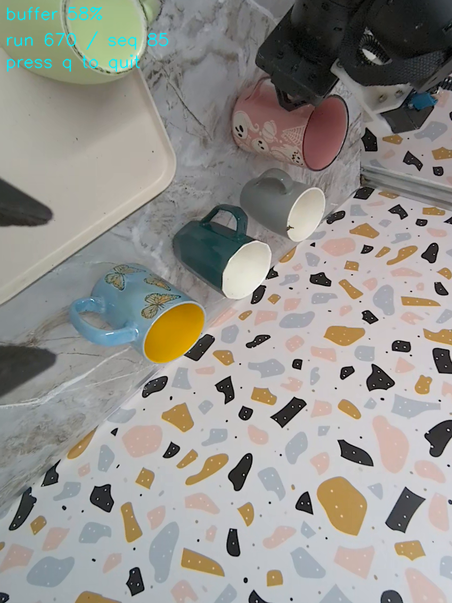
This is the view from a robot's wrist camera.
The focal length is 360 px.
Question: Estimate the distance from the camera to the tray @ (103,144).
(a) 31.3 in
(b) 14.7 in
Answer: b

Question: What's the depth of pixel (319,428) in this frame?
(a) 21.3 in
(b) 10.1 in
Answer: a

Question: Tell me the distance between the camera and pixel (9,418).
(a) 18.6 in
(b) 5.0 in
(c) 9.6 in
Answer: a

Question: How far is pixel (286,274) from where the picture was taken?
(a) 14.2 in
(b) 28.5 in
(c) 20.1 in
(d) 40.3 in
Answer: b

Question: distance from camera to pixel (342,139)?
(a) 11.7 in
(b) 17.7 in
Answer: b

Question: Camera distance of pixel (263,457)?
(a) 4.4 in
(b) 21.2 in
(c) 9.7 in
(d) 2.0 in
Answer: b

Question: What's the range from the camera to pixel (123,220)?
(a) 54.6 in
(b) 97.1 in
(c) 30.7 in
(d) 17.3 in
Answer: d

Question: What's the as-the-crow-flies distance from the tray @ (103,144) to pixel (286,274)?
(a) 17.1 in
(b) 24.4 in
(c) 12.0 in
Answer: a

